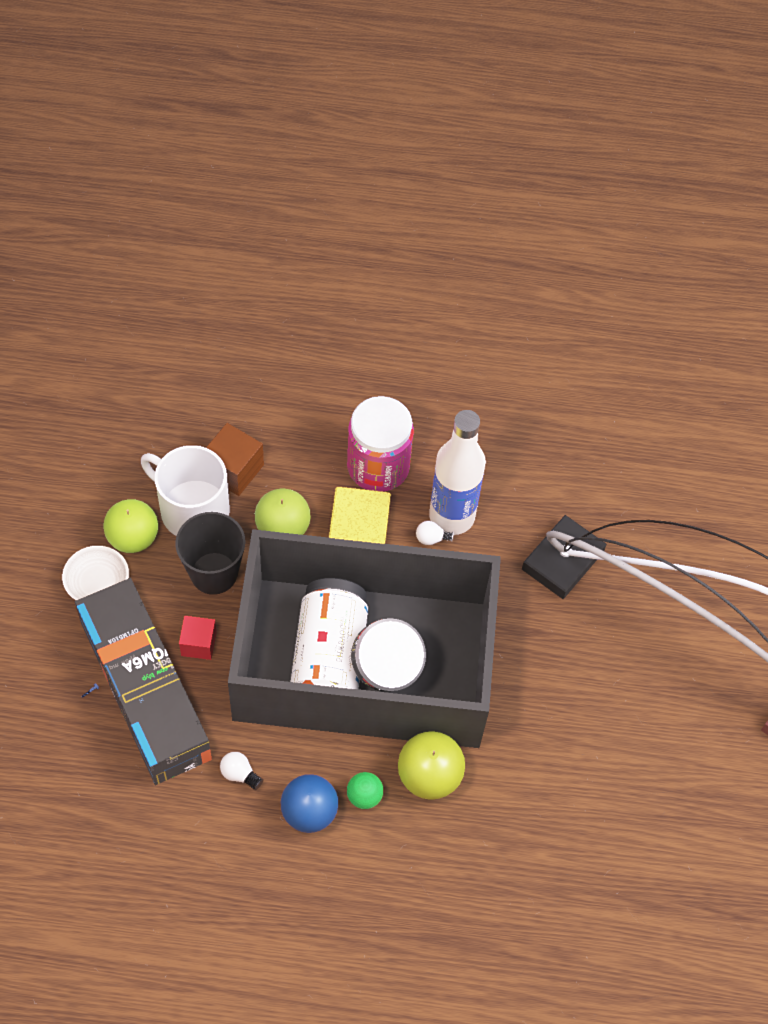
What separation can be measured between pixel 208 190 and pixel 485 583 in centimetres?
75.9

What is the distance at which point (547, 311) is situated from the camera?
2.25 metres

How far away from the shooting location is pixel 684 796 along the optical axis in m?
1.92

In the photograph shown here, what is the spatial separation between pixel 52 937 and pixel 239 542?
1.685 feet

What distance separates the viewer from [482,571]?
6.391 feet

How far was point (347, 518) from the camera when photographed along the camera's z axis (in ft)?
6.71

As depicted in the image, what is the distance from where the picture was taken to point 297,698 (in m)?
1.86

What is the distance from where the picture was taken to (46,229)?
2.29 meters

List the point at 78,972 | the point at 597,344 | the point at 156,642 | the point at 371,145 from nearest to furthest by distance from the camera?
the point at 78,972
the point at 156,642
the point at 597,344
the point at 371,145

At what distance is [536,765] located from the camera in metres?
1.93

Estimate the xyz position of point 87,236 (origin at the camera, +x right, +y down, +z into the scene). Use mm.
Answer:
(-421, -391, 2282)

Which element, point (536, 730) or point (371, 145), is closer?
point (536, 730)

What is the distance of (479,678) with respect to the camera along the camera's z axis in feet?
6.33

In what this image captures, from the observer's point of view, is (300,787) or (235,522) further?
(235,522)

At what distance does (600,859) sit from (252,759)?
426 mm

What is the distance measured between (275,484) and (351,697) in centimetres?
37.7

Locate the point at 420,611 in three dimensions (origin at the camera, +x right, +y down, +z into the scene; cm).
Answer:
(4.6, 12.5, 201.9)
